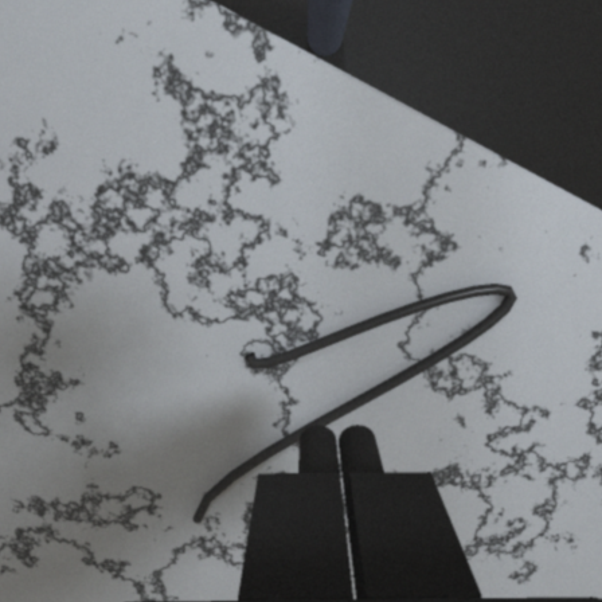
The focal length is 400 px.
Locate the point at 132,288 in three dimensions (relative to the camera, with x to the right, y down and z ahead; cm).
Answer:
(-9.2, -0.7, 22.2)

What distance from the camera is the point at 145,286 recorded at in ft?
0.727

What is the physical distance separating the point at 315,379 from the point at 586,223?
0.170 meters

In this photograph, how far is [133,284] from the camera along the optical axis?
22.1cm

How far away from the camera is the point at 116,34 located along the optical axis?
18.6 centimetres

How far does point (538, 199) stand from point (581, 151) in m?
1.132

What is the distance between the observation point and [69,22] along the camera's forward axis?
0.185m

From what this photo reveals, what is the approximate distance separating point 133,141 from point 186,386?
13.6cm

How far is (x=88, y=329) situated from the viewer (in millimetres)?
229

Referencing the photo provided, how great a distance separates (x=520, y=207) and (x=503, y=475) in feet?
0.543

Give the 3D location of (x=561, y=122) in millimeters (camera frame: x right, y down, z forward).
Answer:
(699, -480, 1046)

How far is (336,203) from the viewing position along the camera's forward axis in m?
0.207

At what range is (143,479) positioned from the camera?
258 mm

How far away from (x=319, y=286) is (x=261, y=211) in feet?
0.167

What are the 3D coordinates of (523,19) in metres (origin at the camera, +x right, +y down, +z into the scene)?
(0.563, -0.714, 0.977)

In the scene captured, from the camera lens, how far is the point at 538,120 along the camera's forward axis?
3.429 ft

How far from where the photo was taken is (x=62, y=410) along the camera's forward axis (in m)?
0.244
